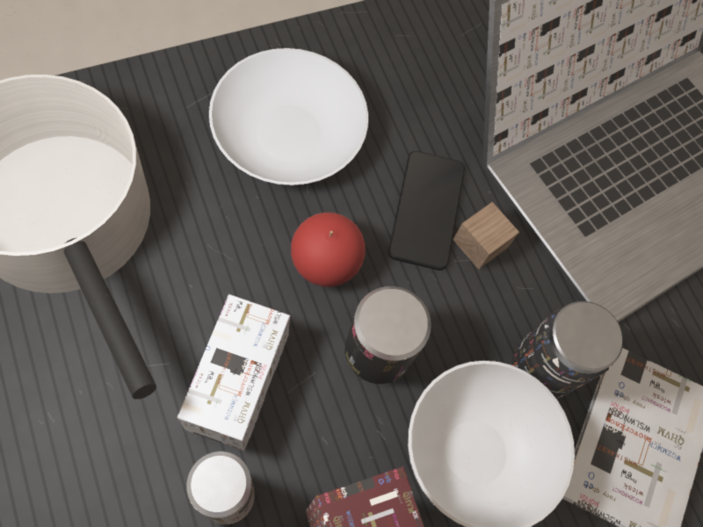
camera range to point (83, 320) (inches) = 31.3
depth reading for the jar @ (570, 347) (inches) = 27.6
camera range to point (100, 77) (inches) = 35.6
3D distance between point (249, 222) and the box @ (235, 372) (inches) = 8.1
